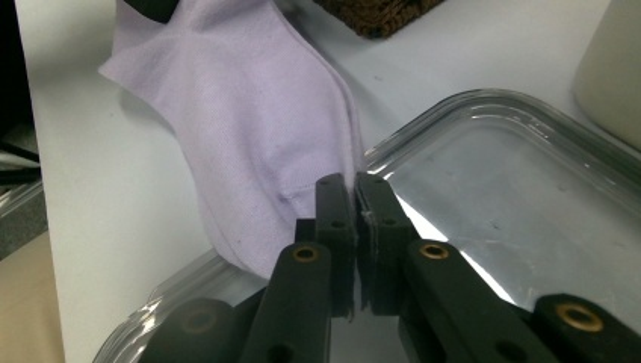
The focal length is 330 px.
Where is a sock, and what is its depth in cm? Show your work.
Pixel: (222, 68)
Opposite edges: (181, 146), (319, 56)
Span in pixels = √((319 − 181)² + (146 − 56)²) = 165 px
True span ≈ 7.9 cm
Depth = focal length × true span ÷ span in pixels = 330 × 7.9 ÷ 165 = 15.8 cm
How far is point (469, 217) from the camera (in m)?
0.117
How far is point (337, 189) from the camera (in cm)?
8.9
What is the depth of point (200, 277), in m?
0.127
